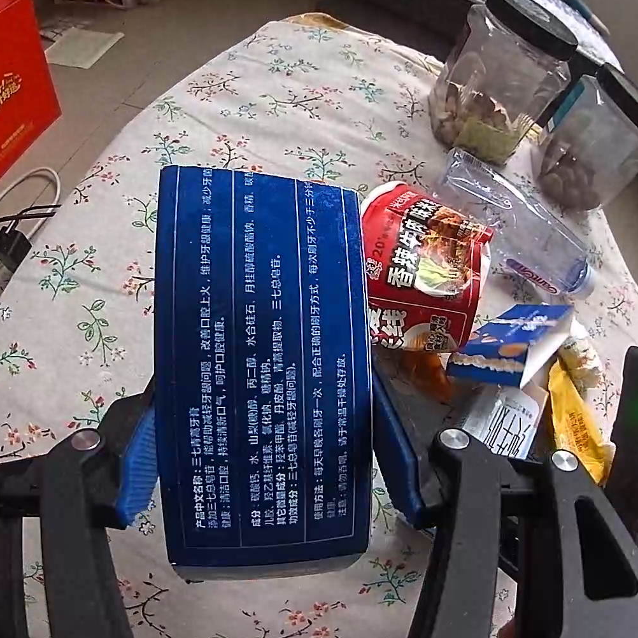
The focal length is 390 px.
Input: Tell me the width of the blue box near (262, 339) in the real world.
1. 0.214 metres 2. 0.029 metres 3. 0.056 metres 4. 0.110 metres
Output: 3
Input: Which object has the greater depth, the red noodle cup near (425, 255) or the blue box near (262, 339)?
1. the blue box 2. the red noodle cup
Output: 2
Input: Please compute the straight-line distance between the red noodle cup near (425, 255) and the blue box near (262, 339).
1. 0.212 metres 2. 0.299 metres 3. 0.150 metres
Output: 3
